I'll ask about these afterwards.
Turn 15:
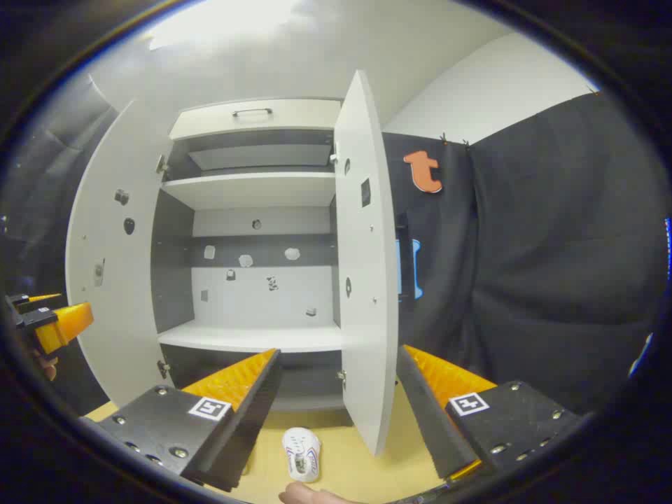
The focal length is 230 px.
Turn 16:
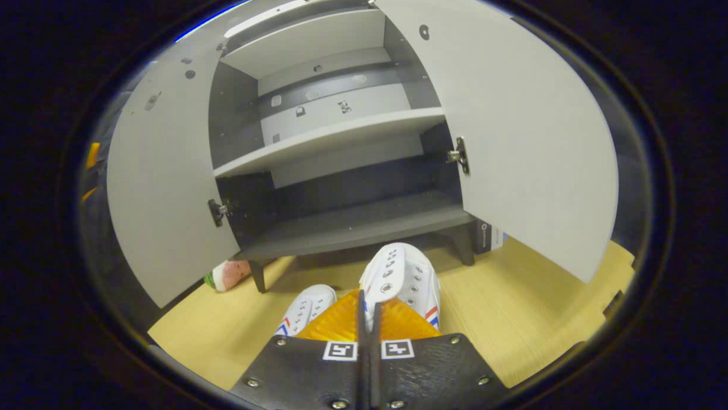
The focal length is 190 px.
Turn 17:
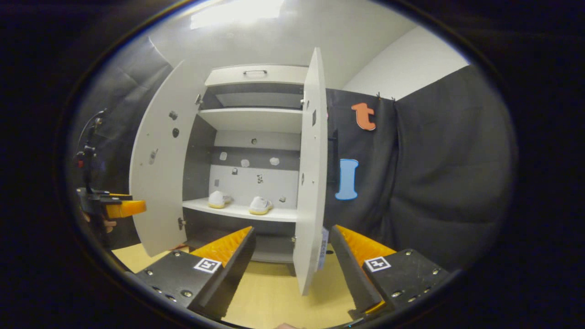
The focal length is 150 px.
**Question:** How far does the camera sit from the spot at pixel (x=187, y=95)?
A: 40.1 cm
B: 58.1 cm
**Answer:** A

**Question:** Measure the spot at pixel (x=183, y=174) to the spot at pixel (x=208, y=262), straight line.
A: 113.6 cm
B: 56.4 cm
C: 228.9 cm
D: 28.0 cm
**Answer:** B

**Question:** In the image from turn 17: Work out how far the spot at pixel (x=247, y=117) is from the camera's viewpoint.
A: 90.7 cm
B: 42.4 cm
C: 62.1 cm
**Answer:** C

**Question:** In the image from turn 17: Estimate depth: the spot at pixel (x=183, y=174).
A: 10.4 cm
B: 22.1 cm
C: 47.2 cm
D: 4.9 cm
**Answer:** C

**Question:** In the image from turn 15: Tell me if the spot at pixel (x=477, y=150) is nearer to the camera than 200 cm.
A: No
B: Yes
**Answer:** B

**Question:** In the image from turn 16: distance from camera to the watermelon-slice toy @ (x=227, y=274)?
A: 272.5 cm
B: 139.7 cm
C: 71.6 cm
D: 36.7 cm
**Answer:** D

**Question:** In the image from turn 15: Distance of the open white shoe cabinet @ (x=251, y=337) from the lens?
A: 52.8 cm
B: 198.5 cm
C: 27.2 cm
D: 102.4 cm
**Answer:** A

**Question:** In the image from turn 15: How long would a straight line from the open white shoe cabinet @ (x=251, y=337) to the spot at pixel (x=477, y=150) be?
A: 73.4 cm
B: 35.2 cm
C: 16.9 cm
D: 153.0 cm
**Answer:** D

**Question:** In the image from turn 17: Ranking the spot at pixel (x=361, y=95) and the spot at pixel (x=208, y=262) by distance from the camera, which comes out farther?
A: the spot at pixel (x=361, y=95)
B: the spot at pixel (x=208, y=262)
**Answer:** A

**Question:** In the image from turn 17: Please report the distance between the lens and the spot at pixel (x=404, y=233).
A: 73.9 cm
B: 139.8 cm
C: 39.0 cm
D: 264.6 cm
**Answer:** A

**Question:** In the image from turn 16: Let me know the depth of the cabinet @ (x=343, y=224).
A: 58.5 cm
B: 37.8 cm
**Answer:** B

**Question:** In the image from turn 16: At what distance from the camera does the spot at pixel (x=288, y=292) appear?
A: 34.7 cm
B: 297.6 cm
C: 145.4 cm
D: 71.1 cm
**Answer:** A

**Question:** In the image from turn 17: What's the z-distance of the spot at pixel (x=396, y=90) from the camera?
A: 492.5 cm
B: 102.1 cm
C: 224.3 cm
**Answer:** B

